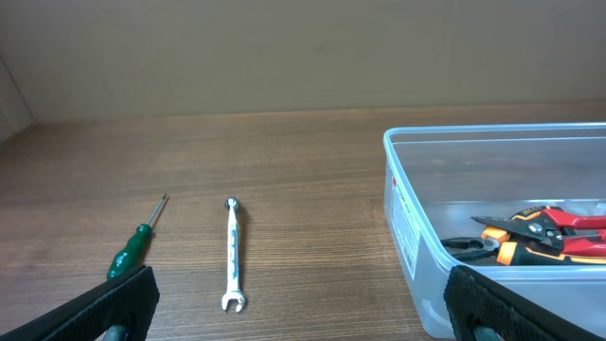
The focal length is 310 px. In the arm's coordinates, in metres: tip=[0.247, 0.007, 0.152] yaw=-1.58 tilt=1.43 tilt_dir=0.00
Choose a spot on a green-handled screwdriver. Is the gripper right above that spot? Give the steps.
Green-handled screwdriver: pixel (127, 260)
Where the gripper would land: below the image
Error right in the image ≈ -0.176 m
Error up in the image ≈ 0.136 m
Image right, in the arm's axes = (cos(yaw), sin(yaw)) = (cos(-1.58), sin(-1.58)) = (-0.009, -1.000)
Image up, in the arm's axes = (-sin(yaw), cos(yaw)) = (1.000, -0.009)
Move = error right × image right + error up × image up = -0.176 × (-0.009, -1.000) + 0.136 × (1.000, -0.009) = (0.138, 0.175) m
Goal = tip + move = (0.247, 0.007) + (0.138, 0.175) = (0.385, 0.182) m
Length of the move = √(0.138² + 0.175²) = 0.223 m
Lined up (within 0.02 m)? 0.223 ≥ 0.02, so no
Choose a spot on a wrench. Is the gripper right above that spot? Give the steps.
Wrench: pixel (234, 294)
Where the gripper would land: below the image
Error right in the image ≈ -0.066 m
Error up in the image ≈ 0.103 m
Image right, in the arm's axes = (cos(yaw), sin(yaw)) = (cos(-1.58), sin(-1.58)) = (-0.009, -1.000)
Image up, in the arm's axes = (-sin(yaw), cos(yaw)) = (1.000, -0.009)
Move = error right × image right + error up × image up = -0.066 × (-0.009, -1.000) + 0.103 × (1.000, -0.009) = (0.104, 0.065) m
Goal = tip + move = (0.247, 0.007) + (0.104, 0.065) = (0.351, 0.072) m
Length of the move = √(0.104² + 0.065²) = 0.123 m
Lined up (within 0.02 m)? 0.123 ≥ 0.02, so no
